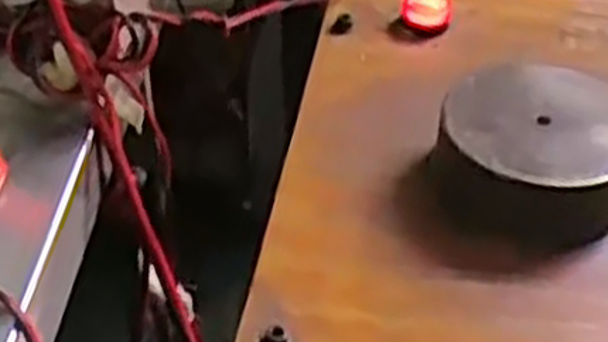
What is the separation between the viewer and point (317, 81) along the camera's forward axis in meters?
0.587

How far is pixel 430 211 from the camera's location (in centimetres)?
53.1

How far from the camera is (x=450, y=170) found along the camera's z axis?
54.0cm

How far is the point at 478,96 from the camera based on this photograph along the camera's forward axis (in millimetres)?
530

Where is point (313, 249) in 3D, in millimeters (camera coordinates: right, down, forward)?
(4, 36, 495)

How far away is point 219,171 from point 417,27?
0.801 metres

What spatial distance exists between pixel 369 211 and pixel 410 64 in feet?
0.420

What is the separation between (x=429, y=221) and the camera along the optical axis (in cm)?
52.6

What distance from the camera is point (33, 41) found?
0.384m

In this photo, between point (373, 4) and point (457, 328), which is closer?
point (457, 328)

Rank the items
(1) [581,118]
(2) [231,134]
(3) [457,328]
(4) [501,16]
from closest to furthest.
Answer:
(3) [457,328] < (1) [581,118] < (4) [501,16] < (2) [231,134]

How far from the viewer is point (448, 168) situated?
54.1 centimetres

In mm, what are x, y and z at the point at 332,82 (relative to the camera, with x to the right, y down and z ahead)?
(15, -48, 587)

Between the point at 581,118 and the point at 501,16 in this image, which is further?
the point at 501,16

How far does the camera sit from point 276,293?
0.472m

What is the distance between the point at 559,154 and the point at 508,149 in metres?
0.022

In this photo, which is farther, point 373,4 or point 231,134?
point 231,134

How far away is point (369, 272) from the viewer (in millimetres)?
493

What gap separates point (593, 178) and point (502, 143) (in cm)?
4.3

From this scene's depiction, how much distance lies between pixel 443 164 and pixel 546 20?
0.161 metres

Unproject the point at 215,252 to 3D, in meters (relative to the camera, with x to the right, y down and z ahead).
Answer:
(-0.119, 0.109, 1.450)

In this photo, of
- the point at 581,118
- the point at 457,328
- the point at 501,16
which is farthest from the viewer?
the point at 501,16

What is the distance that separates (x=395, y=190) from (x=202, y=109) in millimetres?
840
